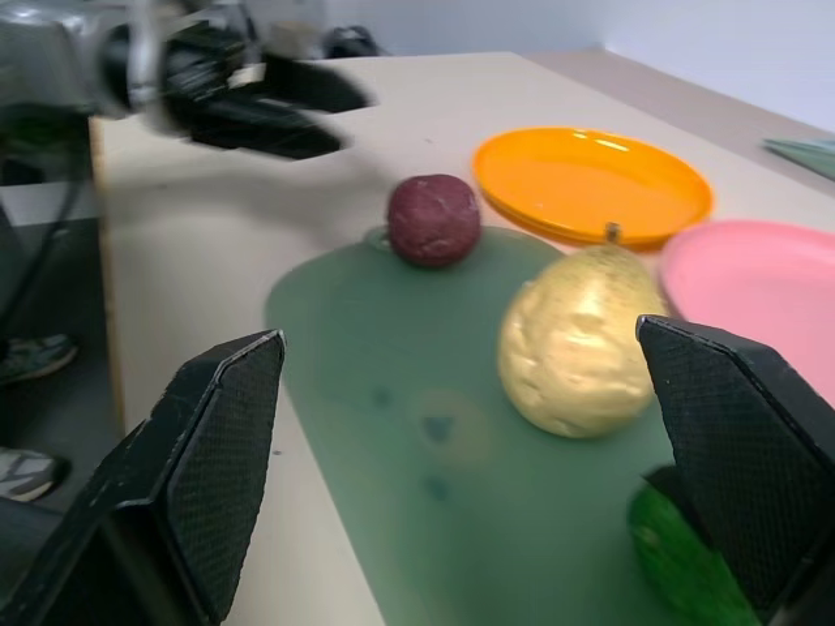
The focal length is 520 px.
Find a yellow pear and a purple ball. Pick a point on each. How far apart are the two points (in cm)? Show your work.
Yellow pear: at (572, 365), depth ≈ 19.5 cm
Purple ball: at (433, 209), depth ≈ 29.9 cm
Difference in the image plane ≈ 9.3 cm
Depth difference = 29.9 − 19.5 = 10.4 cm
Straight-line distance = √(difference in the image plane² + depth difference²) = √(9.3² + 10.4²) = 14.0 cm
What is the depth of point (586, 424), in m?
0.209
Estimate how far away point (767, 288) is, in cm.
33.5
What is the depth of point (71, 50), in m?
0.260
